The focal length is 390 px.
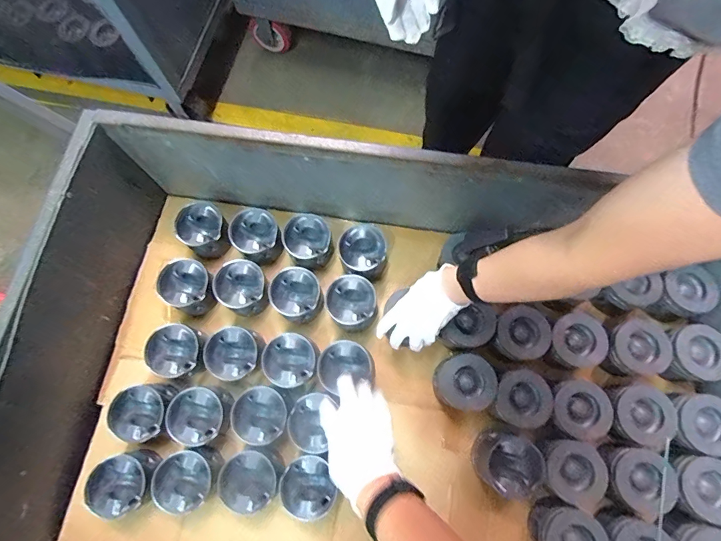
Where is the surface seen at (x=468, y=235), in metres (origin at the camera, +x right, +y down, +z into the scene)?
(0.198, -0.064, 0.705)

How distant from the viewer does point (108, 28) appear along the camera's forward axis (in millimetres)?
1024

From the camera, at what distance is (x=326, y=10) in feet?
3.868

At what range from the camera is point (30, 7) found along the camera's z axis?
1037 mm

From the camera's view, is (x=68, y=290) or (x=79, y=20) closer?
(x=68, y=290)

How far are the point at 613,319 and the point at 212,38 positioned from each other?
55.47 inches

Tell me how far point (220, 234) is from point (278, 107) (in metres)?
0.841

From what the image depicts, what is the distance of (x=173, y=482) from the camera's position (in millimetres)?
614

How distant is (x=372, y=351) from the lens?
2.287 ft

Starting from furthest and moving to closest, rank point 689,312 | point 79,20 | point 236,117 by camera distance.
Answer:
1. point 236,117
2. point 79,20
3. point 689,312

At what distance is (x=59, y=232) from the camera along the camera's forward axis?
1.874 ft

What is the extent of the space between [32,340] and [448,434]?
654 mm

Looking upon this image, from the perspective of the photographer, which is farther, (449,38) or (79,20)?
(79,20)

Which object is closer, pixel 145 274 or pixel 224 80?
pixel 145 274

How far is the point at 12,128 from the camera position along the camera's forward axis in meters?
1.414

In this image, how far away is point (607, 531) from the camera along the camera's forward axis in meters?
0.566

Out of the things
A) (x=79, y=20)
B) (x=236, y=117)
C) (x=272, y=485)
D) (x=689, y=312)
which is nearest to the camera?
(x=272, y=485)

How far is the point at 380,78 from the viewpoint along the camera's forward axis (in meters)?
1.382

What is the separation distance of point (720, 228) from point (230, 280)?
2.152 feet

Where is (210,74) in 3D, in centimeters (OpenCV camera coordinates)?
(-51.3, -67.3, 132.7)

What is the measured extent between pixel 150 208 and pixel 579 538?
92.4cm

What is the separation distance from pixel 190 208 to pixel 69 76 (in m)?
0.863

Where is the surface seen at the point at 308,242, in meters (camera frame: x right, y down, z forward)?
(-0.098, -0.054, 0.736)
